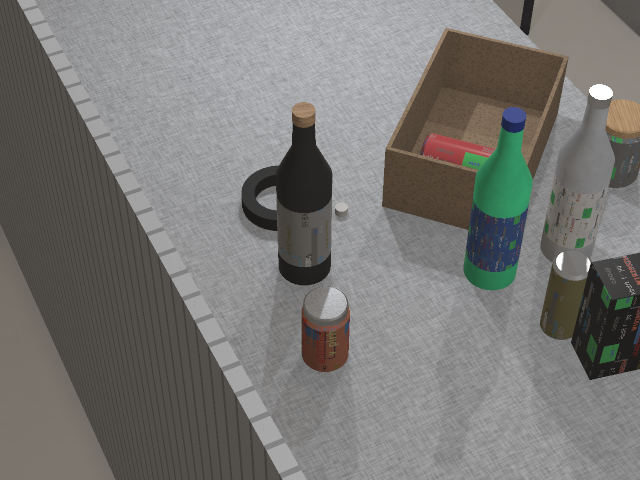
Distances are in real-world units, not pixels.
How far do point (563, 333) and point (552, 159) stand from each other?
1.190 feet

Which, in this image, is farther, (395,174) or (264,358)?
(395,174)

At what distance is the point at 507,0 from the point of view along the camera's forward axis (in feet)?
12.111

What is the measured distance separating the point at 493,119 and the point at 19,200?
98.6 cm

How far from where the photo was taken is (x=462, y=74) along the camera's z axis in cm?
205.0

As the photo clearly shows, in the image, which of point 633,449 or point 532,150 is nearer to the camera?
point 633,449

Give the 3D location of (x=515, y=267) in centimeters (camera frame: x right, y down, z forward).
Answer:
(27.7, 3.9, 178.0)

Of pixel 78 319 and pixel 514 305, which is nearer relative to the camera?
pixel 514 305

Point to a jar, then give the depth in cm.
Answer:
[325,329], 162.1 cm

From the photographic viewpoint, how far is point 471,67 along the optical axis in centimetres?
203.3

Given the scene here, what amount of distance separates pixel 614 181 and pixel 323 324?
0.570m

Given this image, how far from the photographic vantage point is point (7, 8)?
1.752m

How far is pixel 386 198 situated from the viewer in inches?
74.24

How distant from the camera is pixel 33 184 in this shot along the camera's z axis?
217.0 cm

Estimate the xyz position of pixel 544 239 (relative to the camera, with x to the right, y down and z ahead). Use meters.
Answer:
(0.326, -0.001, 1.821)

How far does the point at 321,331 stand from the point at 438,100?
592mm

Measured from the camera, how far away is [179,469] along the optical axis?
1.729m

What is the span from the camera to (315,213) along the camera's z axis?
1.690 metres
